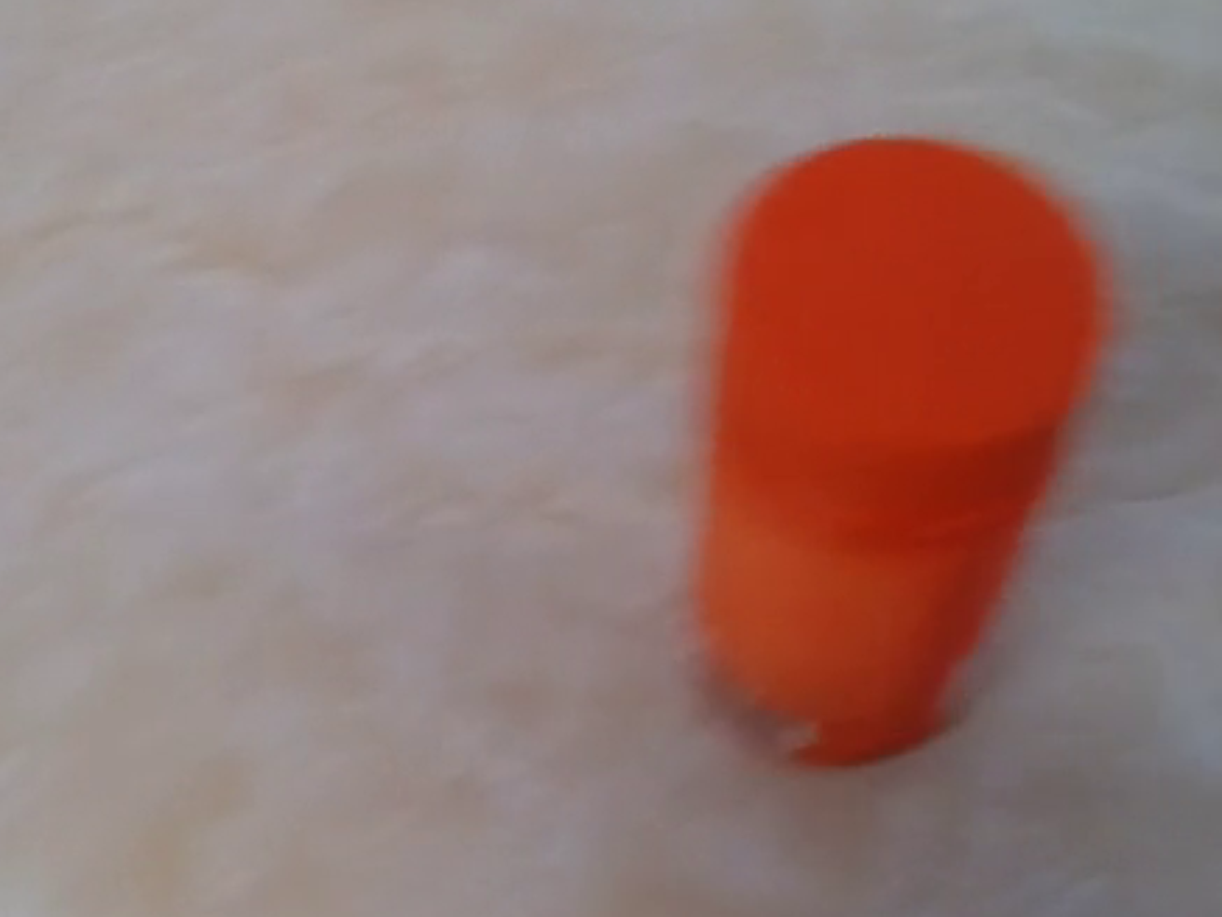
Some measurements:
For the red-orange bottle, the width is 1.7 in.
